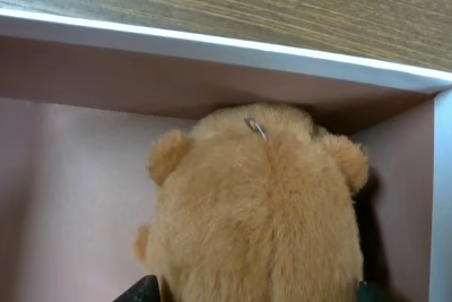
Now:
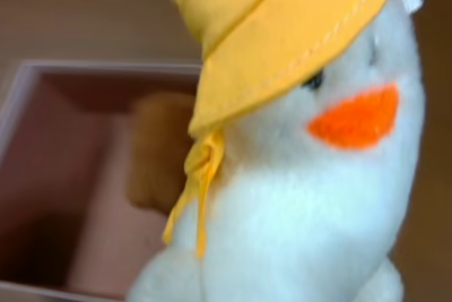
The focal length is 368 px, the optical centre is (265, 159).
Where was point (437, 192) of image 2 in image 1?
out of view
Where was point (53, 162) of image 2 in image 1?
out of view
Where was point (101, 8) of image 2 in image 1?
out of view
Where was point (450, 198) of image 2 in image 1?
out of view
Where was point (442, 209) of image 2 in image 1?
out of view
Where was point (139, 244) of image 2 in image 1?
out of view
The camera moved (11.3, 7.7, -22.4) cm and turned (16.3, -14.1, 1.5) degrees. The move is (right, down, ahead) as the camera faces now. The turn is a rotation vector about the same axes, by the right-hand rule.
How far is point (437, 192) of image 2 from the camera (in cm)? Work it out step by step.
Same point in image 1: out of view, so can't triangulate
Depth by eye ≈ 33.5 cm
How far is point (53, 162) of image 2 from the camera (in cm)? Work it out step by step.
Same point in image 1: out of view, so can't triangulate
Depth by eye ≈ 37.4 cm
